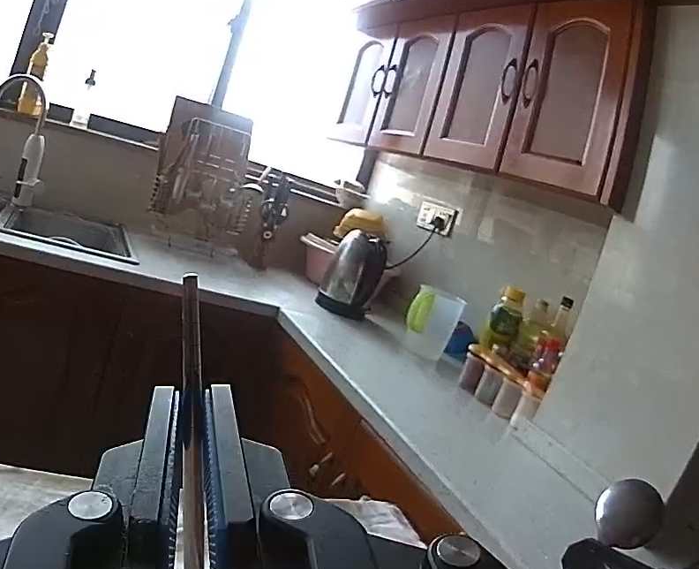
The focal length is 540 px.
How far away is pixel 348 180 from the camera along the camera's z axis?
2.11m

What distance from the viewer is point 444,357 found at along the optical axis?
1.41 metres

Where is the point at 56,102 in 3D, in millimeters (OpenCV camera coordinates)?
(-882, -575, 1440)

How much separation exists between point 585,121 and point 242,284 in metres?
0.90

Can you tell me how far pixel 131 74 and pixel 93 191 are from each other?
0.45m

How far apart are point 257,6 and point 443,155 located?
3.249ft

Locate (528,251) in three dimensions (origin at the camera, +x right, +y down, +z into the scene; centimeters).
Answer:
(48.2, -8.1, 139.8)

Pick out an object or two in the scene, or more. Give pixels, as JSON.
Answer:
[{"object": "thin metal utensil handle", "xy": [192, 337]}]

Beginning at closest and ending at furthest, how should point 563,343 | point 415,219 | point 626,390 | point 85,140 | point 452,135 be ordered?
point 626,390 → point 563,343 → point 452,135 → point 85,140 → point 415,219

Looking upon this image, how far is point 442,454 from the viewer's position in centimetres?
81.5

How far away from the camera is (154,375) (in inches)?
47.69

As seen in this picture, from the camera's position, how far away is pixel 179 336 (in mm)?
1205

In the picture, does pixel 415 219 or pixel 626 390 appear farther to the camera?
pixel 415 219

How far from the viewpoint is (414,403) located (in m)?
1.00

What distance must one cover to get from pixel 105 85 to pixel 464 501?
1.63 meters

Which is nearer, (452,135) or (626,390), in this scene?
(626,390)

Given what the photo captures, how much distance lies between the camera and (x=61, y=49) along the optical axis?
4.868 feet

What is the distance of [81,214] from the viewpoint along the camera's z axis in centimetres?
148.4
